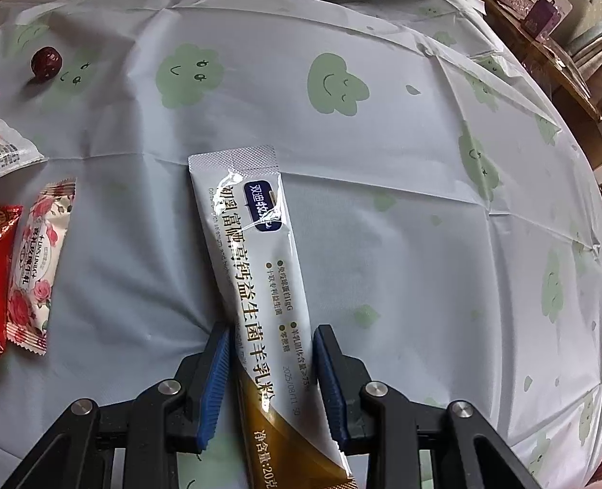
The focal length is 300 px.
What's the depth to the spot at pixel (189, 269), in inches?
about 4.7 in
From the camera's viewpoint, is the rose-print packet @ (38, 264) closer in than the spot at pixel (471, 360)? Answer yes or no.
yes
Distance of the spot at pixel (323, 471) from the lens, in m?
about 0.088 m
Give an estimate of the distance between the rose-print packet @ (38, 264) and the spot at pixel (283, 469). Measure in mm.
about 134 mm
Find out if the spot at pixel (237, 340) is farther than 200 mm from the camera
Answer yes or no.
no
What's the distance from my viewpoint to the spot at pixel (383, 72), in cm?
about 20.1 cm
